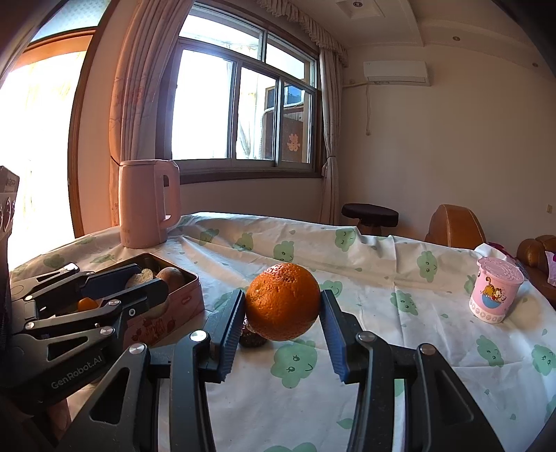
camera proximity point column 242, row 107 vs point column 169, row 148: Point column 169, row 148.
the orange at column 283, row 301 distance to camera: 102 millimeters.
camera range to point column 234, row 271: 354 millimeters.
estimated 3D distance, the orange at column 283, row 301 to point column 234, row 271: 266 millimeters.
